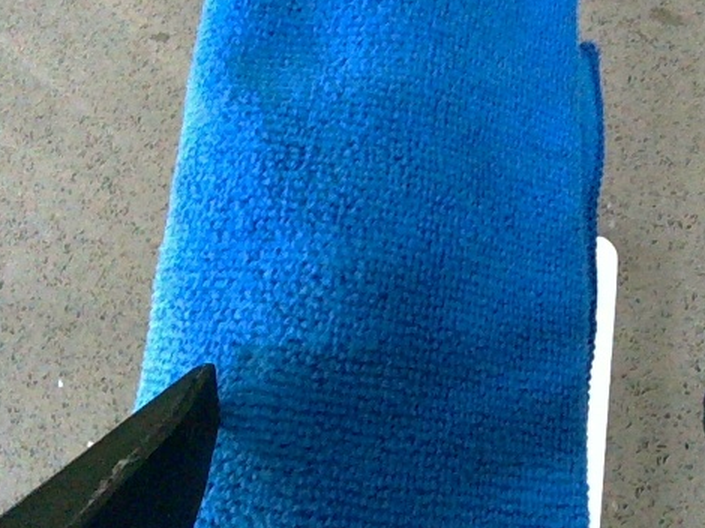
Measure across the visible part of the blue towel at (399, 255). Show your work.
Physical size ≈ 9.0 cm
Edge pixels: (162, 249), (592, 261)
Size in the image = √((592 - 162)² + (261 - 249)²) = 430 px
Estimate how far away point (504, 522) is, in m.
0.104
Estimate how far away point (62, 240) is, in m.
0.324
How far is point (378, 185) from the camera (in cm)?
11.2
